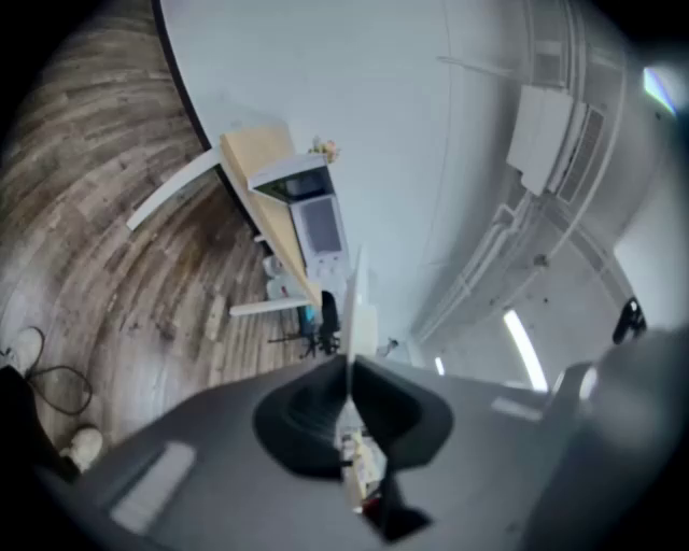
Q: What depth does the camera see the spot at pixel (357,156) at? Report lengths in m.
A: 1.198 metres
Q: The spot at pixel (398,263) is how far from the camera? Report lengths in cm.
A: 241.5 centimetres
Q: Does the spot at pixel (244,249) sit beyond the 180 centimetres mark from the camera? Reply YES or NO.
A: NO
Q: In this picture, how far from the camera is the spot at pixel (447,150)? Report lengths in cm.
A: 120.3 centimetres
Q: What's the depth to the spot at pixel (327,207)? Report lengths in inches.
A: 30.4 inches
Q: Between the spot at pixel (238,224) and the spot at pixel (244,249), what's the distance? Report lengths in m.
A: 0.251 metres
